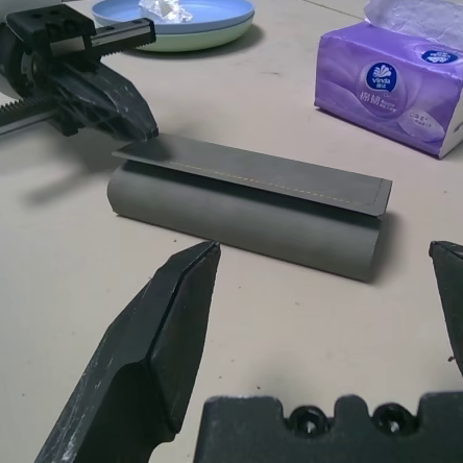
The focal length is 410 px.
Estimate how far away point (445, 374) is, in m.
0.173
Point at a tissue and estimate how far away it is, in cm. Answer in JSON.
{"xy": [459, 26], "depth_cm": 29.5}
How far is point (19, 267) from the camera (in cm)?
21.2
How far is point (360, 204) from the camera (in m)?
0.208
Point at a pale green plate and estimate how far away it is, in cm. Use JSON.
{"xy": [211, 39], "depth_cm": 45.3}
